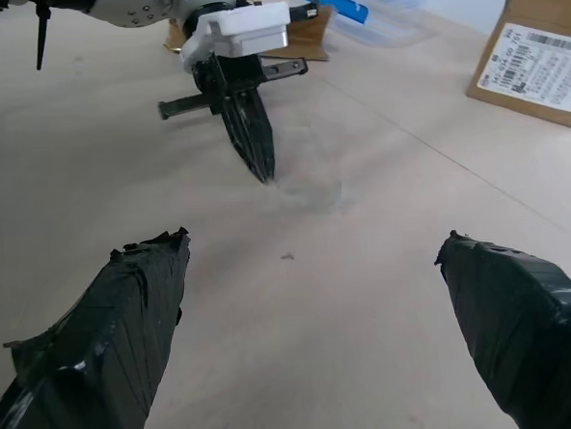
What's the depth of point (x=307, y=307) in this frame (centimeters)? roughly 22.2 centimeters
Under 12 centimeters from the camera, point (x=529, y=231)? no
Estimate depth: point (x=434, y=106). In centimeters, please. roughly 42.5 centimeters
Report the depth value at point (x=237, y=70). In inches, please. roughly 11.5 inches
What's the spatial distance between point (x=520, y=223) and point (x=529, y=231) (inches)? roughly 0.3 inches
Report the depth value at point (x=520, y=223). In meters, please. roughly 0.292 meters
